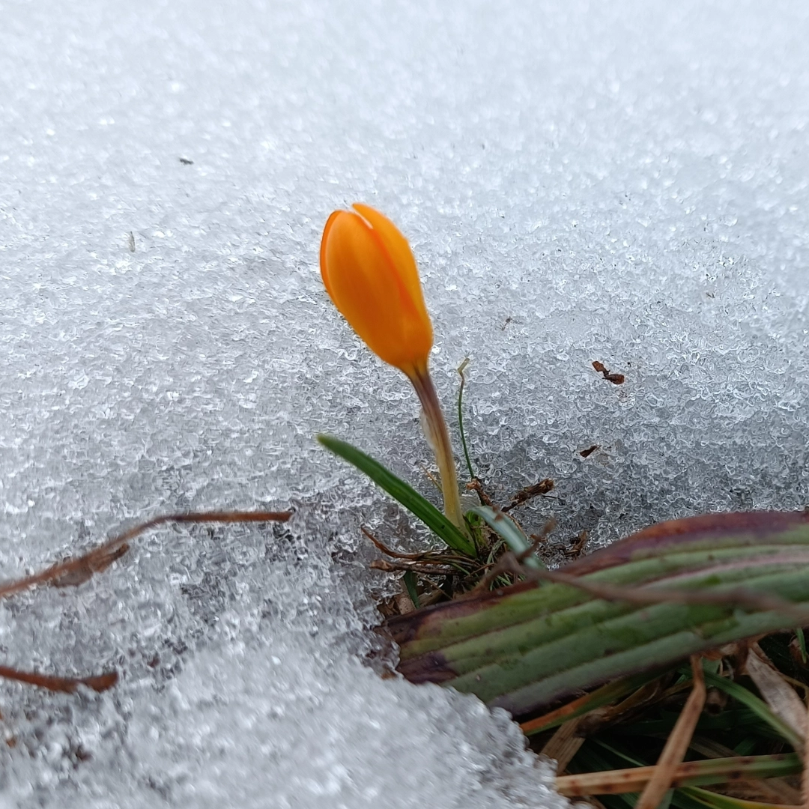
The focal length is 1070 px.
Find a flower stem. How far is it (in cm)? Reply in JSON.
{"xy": [440, 445], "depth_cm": 18.8}
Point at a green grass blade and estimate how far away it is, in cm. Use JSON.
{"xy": [401, 494], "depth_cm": 18.5}
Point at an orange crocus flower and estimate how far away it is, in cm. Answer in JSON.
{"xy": [388, 314], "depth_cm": 17.0}
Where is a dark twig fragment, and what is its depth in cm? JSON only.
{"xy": [110, 555], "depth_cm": 18.1}
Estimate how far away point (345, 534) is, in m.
0.200
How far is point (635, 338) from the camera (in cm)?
24.6
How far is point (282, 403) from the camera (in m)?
0.212
